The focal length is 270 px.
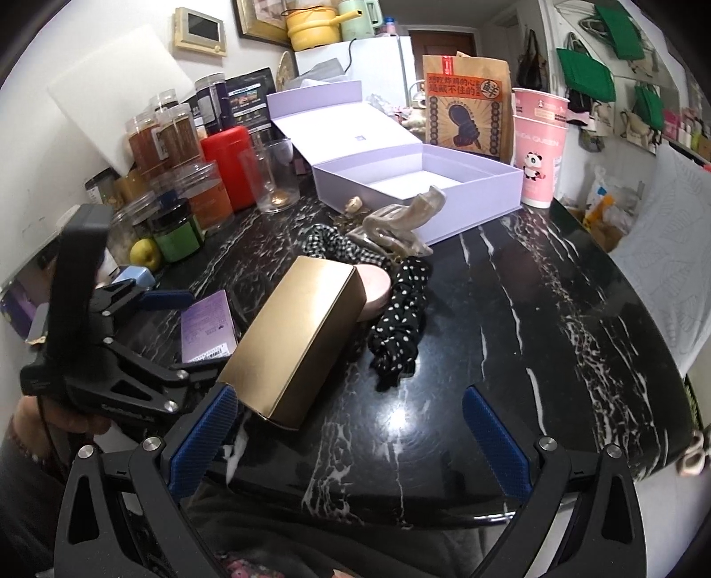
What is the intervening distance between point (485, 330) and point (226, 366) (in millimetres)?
175

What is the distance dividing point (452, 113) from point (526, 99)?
16.5 cm

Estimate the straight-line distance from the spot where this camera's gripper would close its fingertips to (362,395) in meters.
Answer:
0.038

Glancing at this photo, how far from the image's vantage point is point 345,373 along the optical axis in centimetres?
17.5

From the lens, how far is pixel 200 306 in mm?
227

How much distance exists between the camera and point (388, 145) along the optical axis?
41.6cm

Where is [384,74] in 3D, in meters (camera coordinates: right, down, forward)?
(0.146, -0.964, 0.850)

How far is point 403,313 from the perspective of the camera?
0.581 feet

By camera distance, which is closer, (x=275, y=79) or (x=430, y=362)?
(x=430, y=362)

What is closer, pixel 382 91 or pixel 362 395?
pixel 362 395

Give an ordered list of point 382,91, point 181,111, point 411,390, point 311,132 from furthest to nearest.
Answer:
point 382,91 → point 311,132 → point 181,111 → point 411,390

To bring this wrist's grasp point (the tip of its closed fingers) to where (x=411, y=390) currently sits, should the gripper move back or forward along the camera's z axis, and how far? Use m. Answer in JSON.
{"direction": "forward", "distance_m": 0.029}

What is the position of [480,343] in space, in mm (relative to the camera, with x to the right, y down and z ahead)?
(91, 28, 174)

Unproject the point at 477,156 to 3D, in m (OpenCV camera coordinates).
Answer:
(0.196, -0.227, 0.346)

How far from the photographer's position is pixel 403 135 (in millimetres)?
437

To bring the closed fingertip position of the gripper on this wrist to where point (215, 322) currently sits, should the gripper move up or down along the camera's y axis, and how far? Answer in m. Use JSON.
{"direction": "up", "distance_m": 0.021}

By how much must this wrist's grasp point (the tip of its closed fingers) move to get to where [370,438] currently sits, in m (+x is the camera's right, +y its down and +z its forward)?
(0.011, 0.039, 0.010)

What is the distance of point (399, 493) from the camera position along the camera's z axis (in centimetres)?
11.4

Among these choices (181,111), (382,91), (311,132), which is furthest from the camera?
(382,91)

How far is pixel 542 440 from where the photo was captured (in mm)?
62

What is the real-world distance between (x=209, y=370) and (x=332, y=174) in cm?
28.3

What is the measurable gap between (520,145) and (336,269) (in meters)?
0.343

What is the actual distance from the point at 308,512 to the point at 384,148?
487mm

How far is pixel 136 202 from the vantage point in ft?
1.005

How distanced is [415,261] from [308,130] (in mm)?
387

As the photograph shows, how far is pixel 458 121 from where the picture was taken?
371mm

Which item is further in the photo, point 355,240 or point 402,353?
point 355,240
